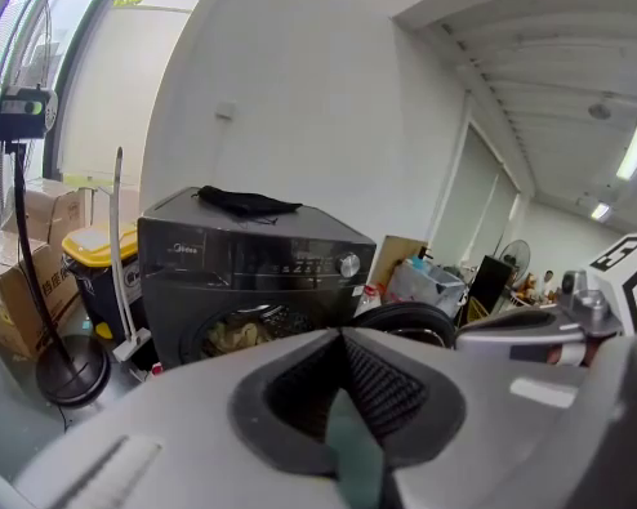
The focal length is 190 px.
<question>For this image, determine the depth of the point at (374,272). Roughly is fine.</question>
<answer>166 centimetres, roughly.</answer>
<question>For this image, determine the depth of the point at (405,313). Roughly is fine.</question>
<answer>55 centimetres, roughly.</answer>
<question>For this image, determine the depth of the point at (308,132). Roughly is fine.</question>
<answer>98 centimetres, roughly.</answer>
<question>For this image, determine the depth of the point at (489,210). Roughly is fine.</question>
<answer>256 centimetres, roughly.</answer>
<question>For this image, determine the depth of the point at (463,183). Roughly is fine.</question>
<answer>193 centimetres, roughly.</answer>
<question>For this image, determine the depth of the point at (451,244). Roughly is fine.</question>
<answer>227 centimetres, roughly.</answer>
